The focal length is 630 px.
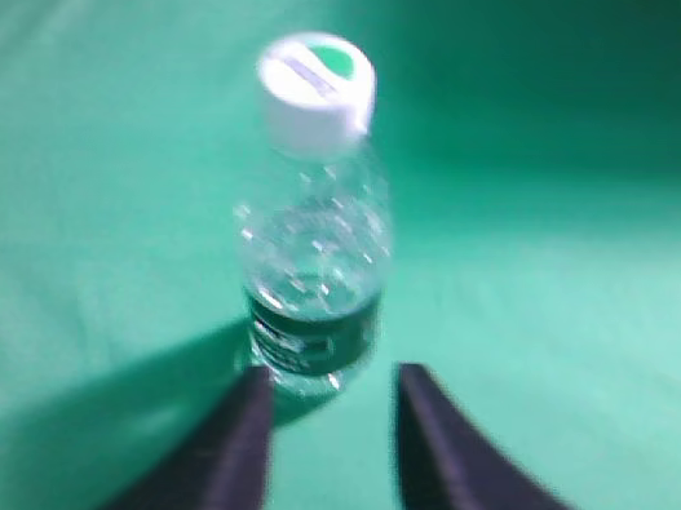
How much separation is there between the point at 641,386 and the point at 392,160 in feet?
0.65

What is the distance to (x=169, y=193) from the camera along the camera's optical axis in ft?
1.31

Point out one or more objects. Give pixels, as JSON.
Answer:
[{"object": "water bottle", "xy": [312, 255]}]

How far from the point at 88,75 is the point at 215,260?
0.671 feet

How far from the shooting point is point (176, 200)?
0.40 meters

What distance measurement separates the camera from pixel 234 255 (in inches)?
14.57

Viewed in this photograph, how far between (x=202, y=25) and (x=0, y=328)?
0.29 m

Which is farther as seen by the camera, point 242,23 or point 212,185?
point 242,23

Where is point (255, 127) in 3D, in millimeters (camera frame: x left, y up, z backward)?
(59, 89, -439)

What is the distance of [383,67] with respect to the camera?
48.3 cm

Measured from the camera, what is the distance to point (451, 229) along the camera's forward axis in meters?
0.39

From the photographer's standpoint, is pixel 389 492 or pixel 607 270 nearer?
pixel 389 492

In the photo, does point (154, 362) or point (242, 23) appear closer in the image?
point (154, 362)

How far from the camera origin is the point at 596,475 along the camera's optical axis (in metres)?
0.30

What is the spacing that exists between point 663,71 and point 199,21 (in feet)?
1.19

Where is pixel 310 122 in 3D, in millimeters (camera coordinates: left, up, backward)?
(8, 37, -175)

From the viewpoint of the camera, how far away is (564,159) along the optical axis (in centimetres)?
42.5

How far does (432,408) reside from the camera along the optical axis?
0.10m
